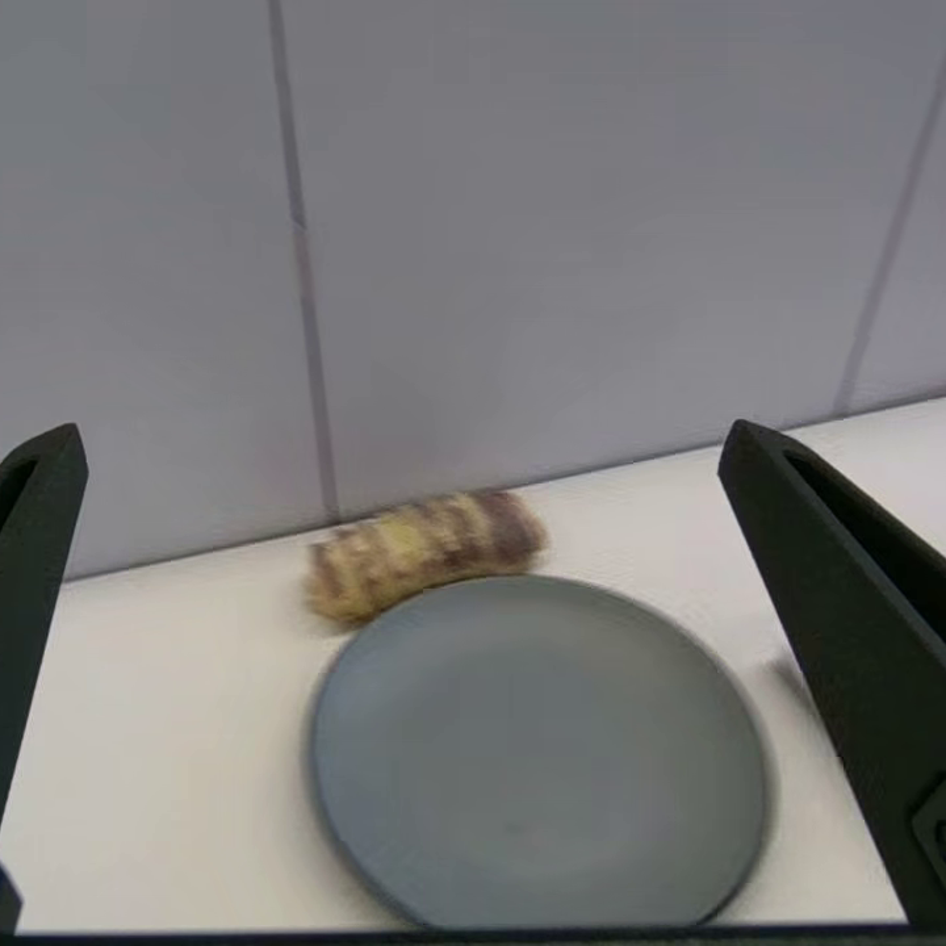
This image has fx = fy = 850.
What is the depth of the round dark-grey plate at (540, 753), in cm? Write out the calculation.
Real size ≈ 22.4 cm
Edge pixels: (309, 754), (762, 748)
Size in the image = sqrt((762 - 309)^2 + (754 - 748)^2) = 453 px
Depth = focal length * real size / size in the image = 850 * 22.4 / 453 = 42.0 cm
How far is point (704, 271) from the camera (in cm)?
55.9
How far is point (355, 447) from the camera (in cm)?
58.1
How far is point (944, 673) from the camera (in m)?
0.077
